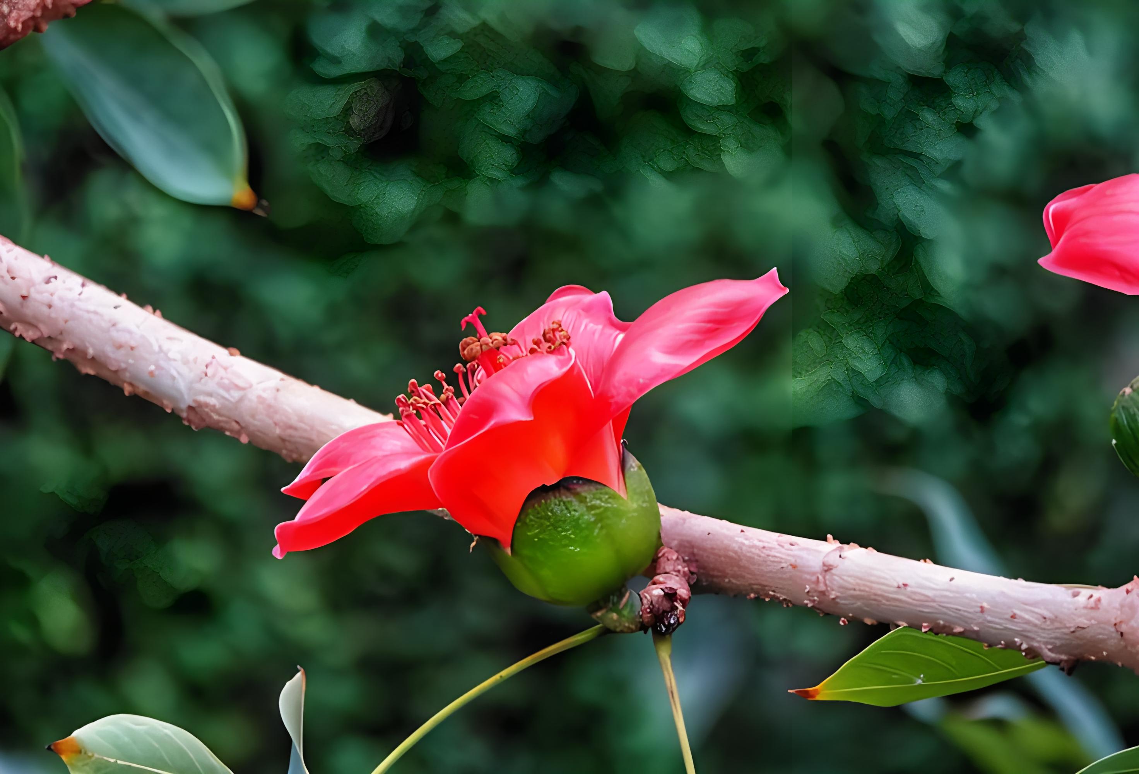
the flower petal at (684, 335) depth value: 9.4 in
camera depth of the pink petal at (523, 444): 9.2 in
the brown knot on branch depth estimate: 10.0 in
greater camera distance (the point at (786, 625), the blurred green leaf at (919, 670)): the point at (786, 625)
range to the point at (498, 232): 15.6 in
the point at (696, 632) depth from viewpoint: 15.6 in
